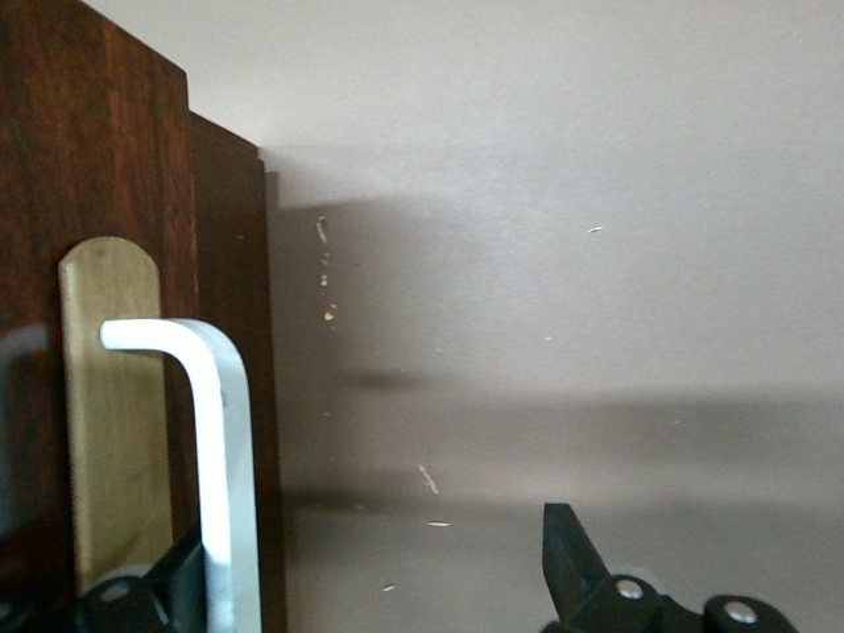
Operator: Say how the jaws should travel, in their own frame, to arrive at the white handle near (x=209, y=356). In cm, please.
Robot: 4.3 centimeters to the left, then 5.7 centimeters up, then 3.4 centimeters back
